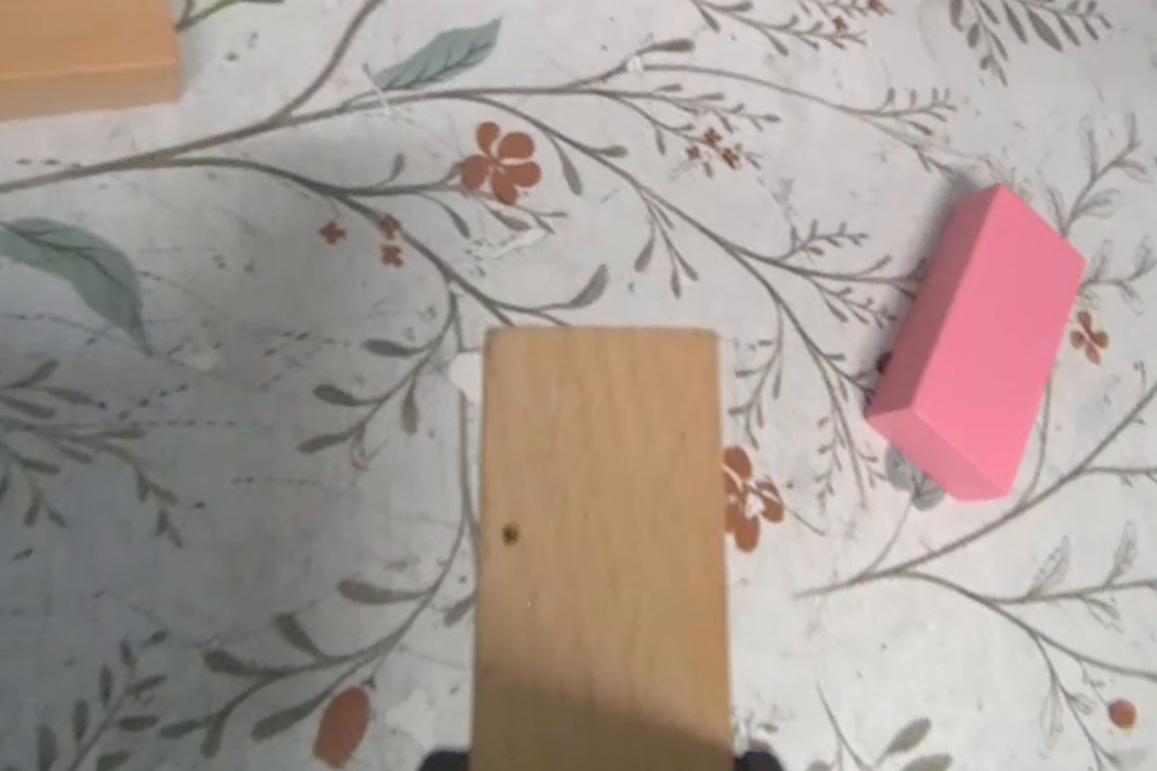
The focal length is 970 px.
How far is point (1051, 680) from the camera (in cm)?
20.7
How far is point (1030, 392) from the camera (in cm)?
20.7
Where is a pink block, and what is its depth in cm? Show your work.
Location: (954, 409)
Edges: (929, 475), (1035, 215)
Apparent size = √((1035 - 929)² + (475 - 215)²) = 281 px
Actual size ≈ 6.2 cm
Depth = focal length × actual size / apparent size = 970 × 6.2 / 281 = 21.4 cm
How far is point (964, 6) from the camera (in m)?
0.253
